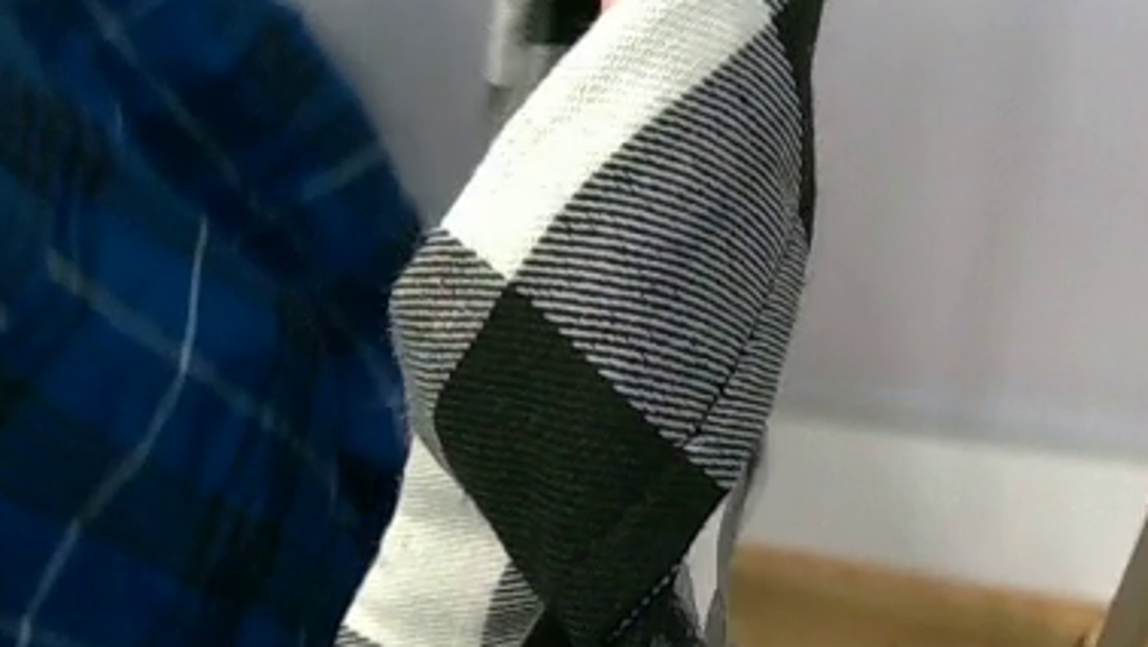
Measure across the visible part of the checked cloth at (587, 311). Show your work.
Real size ≈ 3.9 cm
Opposite edges: (406, 264), (782, 363)
Size in pixels = √((782 - 406)² + (363 - 264)²) = 389 px
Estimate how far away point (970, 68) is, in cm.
55.6
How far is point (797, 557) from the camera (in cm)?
58.9
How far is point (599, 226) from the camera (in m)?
0.11
